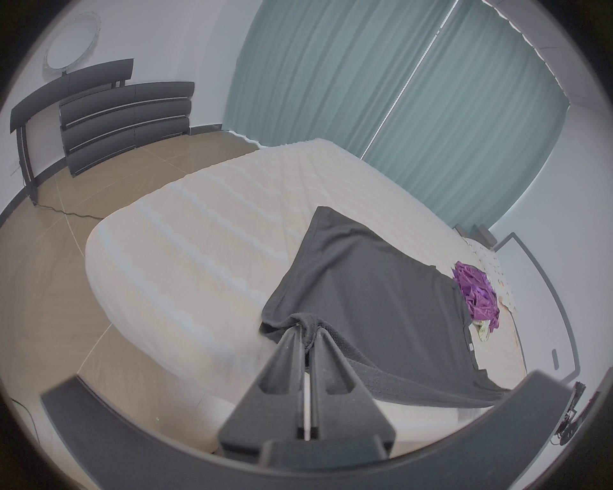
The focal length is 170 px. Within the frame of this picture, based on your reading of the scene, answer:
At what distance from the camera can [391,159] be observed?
1344 millimetres

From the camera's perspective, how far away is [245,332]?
0.554ft

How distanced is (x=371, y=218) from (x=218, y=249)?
0.441 m

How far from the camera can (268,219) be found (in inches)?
12.07

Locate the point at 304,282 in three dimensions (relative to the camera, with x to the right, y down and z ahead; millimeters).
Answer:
(-3, 54, 234)

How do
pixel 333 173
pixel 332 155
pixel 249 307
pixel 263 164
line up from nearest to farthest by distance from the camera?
pixel 249 307, pixel 263 164, pixel 333 173, pixel 332 155

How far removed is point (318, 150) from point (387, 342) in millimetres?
895

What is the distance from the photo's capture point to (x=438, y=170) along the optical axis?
4.003ft

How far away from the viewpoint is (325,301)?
230 mm

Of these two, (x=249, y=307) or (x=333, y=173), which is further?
(x=333, y=173)

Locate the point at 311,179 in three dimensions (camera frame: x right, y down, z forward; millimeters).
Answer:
(16, -205, 500)

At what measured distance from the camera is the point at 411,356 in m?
0.221

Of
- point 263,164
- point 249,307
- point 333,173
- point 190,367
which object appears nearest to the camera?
point 190,367

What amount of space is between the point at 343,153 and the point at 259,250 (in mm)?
1051

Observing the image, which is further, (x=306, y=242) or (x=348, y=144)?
(x=348, y=144)

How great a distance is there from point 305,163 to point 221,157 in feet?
3.585

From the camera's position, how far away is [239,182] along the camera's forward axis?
34.0 centimetres

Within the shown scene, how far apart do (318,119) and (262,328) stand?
1760mm

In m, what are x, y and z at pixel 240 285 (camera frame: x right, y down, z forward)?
(-0.085, 0.054, 0.203)

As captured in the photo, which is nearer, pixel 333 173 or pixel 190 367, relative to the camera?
pixel 190 367

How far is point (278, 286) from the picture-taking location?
0.727ft

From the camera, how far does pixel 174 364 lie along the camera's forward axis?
11.8 centimetres

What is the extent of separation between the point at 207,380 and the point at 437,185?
1.961 metres
